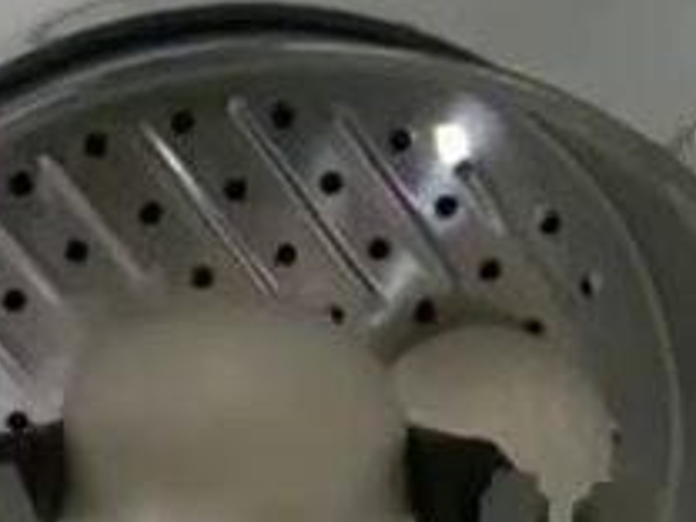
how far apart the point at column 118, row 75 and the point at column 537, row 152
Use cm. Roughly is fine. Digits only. 14
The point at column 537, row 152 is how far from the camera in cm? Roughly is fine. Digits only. 33
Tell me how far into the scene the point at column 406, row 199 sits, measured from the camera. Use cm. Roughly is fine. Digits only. 32
